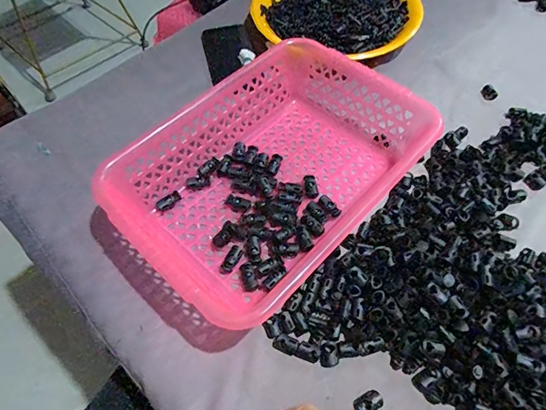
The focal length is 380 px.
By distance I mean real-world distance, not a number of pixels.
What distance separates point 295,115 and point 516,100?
293 mm

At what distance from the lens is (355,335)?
0.332m

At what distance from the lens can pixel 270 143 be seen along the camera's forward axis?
1.522 ft

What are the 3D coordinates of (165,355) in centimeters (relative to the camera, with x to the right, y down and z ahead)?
(-9.5, 13.3, 33.4)

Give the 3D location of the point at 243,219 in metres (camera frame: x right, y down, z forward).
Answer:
(-0.031, 0.015, 0.403)

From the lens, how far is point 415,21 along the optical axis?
532 millimetres

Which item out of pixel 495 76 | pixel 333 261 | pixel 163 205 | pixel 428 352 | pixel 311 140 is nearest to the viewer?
pixel 428 352

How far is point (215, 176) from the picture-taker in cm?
43.1

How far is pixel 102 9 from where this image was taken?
1493 millimetres

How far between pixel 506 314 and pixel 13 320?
1.105 metres

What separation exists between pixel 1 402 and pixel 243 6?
1.099 meters

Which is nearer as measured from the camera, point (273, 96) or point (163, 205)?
point (163, 205)

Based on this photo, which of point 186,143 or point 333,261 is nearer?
point 333,261

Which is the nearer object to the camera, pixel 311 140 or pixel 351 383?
pixel 351 383

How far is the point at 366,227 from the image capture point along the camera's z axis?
0.387 m

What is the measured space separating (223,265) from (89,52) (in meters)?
1.159

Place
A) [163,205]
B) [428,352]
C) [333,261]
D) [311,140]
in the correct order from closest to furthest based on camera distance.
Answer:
[428,352] → [333,261] → [163,205] → [311,140]

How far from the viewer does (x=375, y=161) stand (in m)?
0.449

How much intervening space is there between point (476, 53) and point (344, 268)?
1.342 ft

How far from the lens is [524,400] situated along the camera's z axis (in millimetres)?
290

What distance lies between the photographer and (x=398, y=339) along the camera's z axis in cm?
32.6

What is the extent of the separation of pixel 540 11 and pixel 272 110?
479 millimetres

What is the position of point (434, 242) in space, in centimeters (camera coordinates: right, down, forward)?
(15.3, 3.6, 35.9)
